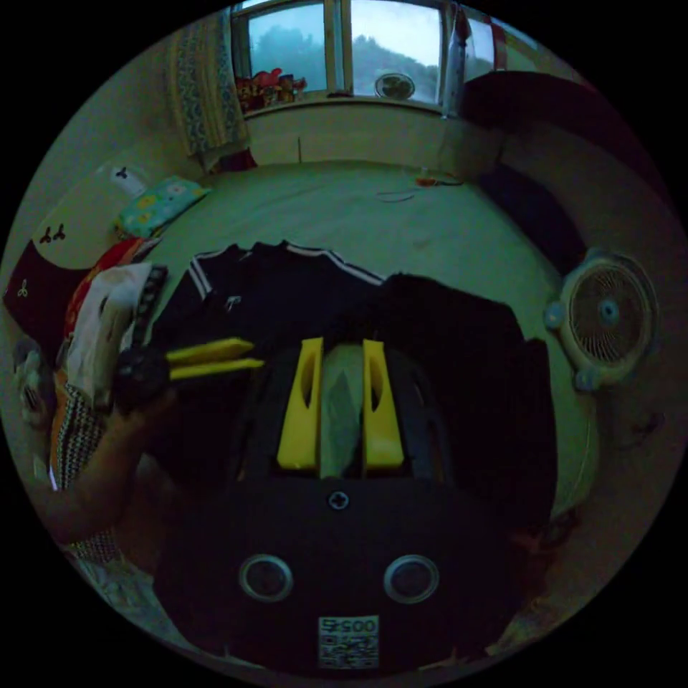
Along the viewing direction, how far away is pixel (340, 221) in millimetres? Maybe 576 millimeters.
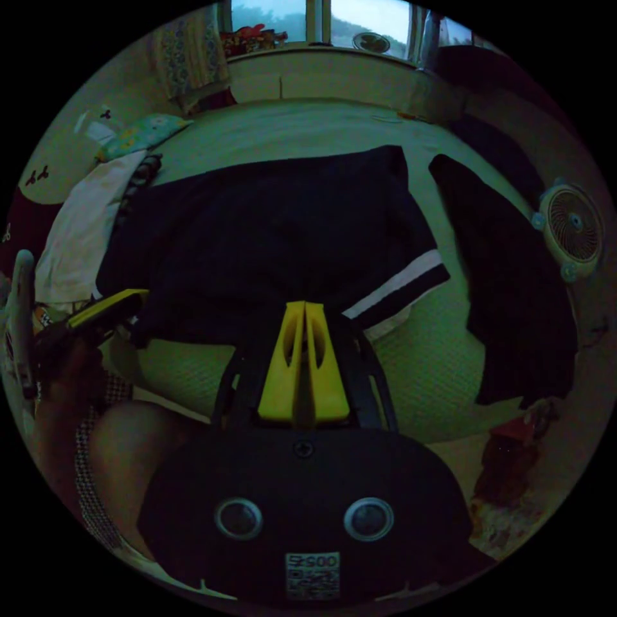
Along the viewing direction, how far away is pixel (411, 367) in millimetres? Maybe 160 millimeters.
